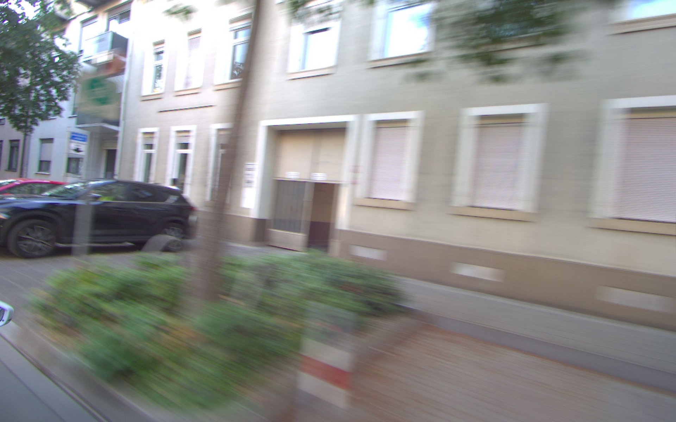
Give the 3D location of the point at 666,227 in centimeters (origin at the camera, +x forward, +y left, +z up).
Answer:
(583, -548, -11)

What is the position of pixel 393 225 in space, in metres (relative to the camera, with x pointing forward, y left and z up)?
(8.43, -1.31, -0.12)

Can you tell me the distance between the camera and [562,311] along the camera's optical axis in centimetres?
637

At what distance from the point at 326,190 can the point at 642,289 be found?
10.1 m

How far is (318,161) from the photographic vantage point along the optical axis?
10479 mm

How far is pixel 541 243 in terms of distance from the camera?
6.78 meters

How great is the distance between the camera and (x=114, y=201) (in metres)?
8.52

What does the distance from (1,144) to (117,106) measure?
2934 cm

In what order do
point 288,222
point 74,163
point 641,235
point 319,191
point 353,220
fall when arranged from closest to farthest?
1. point 641,235
2. point 353,220
3. point 288,222
4. point 319,191
5. point 74,163

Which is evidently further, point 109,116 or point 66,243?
point 66,243

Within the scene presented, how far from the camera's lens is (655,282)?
230 inches

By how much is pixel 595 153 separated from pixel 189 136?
495 inches

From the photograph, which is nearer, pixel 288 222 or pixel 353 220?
pixel 353 220

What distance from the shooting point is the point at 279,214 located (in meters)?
11.9

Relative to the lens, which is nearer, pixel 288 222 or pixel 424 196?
pixel 424 196

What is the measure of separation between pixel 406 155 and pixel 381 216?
155 cm

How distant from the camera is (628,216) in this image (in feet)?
20.5

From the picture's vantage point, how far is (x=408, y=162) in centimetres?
844

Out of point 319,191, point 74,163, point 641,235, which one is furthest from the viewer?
point 74,163

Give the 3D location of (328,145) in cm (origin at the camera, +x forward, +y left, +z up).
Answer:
(1031, 32, 214)

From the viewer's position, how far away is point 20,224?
6.33m

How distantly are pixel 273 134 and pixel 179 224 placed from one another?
13.2ft

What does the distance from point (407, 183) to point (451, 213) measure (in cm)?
127
